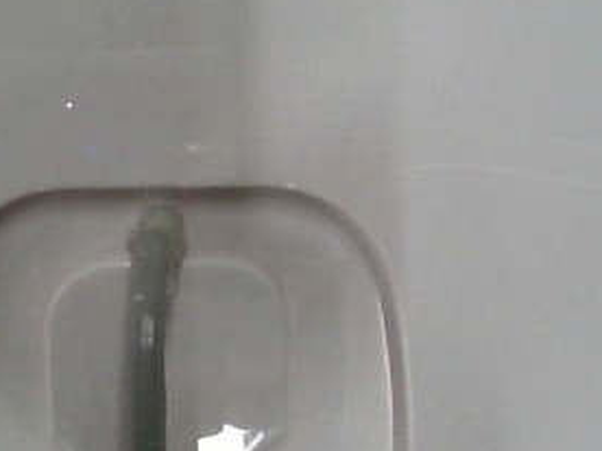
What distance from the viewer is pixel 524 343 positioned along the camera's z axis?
0.192 m

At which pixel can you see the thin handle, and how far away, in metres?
(147, 364), 0.169 metres

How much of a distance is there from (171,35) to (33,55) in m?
0.029

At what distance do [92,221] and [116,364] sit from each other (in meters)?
0.032

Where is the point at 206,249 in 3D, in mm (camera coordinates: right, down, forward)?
(-21, 5, 187)

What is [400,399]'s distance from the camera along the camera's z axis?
0.198 m

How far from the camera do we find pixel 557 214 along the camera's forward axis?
187 mm

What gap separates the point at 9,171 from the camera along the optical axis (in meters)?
0.177

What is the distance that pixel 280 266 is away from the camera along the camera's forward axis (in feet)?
0.630

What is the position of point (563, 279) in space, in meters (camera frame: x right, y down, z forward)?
(0.056, 0.012, 0.190)

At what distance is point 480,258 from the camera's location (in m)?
0.189

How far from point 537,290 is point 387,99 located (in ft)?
0.176

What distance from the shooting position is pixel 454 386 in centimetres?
19.6

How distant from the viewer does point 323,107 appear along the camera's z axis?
18.0 cm

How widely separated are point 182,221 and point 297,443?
0.059 metres
